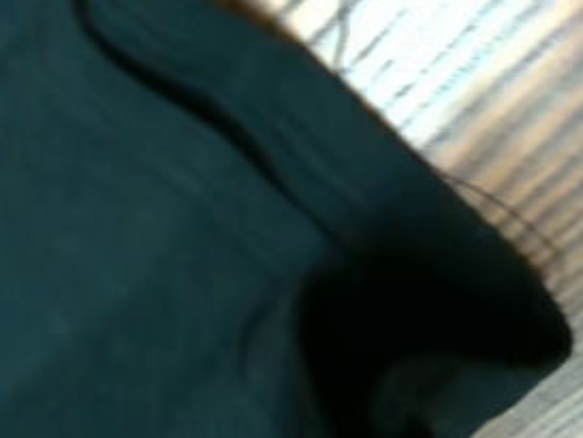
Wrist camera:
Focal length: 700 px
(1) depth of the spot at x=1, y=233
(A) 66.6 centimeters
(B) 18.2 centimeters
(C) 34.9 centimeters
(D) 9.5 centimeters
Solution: B
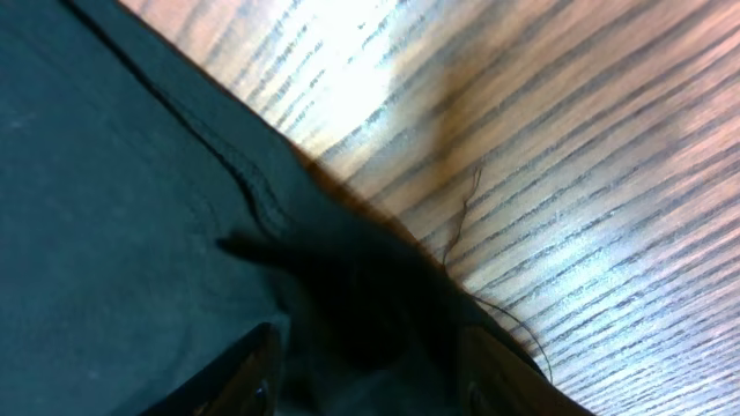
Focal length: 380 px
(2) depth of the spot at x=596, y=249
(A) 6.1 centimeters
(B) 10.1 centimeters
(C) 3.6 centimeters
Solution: B
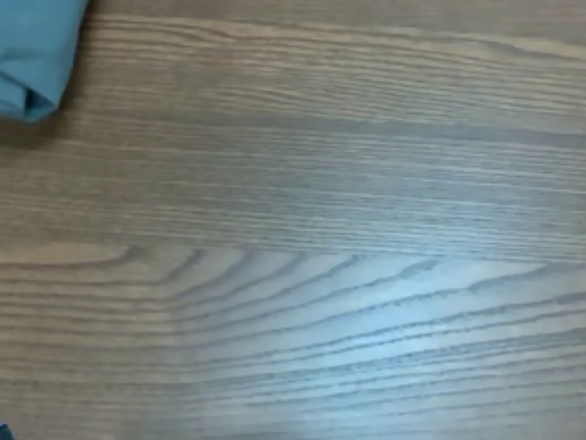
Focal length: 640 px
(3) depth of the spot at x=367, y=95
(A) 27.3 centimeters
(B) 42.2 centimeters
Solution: B
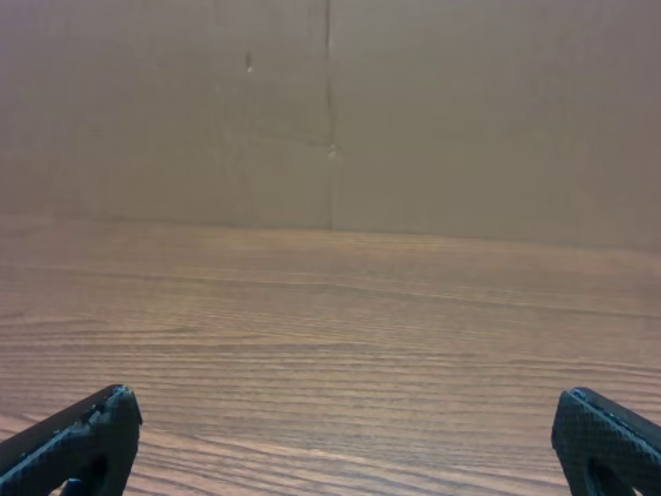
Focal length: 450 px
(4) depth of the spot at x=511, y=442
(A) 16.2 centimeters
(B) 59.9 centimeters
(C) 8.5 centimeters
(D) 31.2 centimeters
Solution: D
